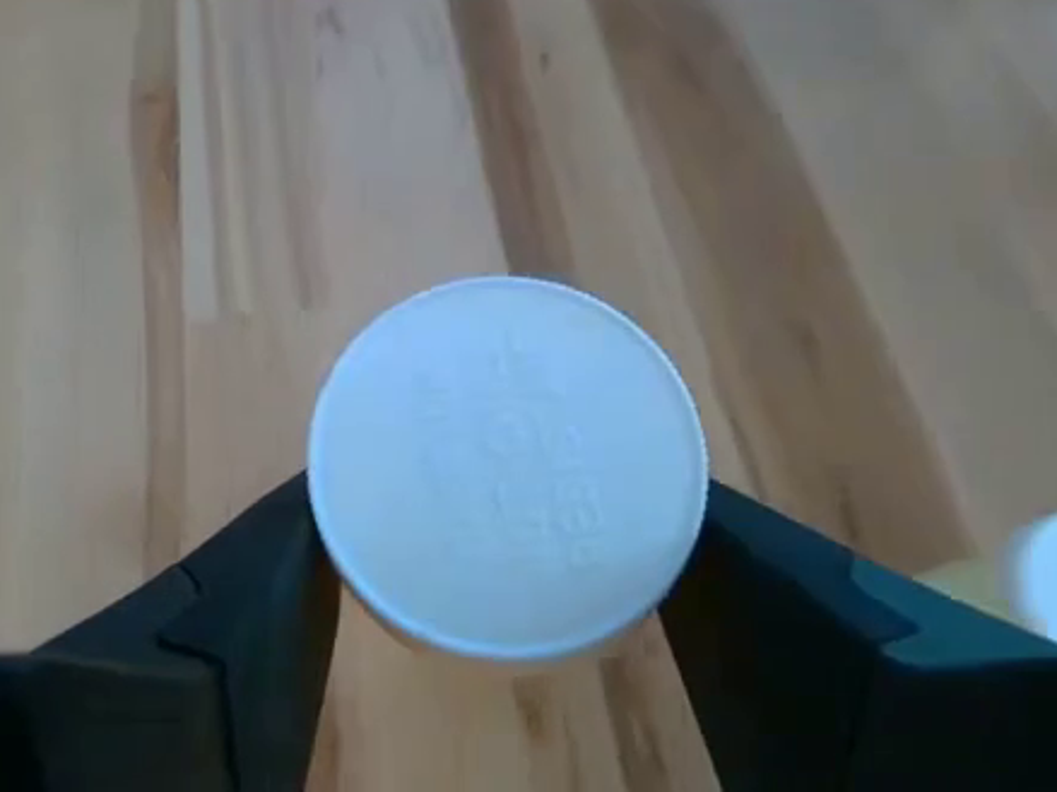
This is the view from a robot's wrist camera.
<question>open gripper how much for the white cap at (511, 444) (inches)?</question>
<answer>The true width of the white cap at (511, 444) is 1.7 in.</answer>
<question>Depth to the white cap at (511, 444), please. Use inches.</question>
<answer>Seen from the camera, the white cap at (511, 444) lies at a depth of 3.3 in.</answer>
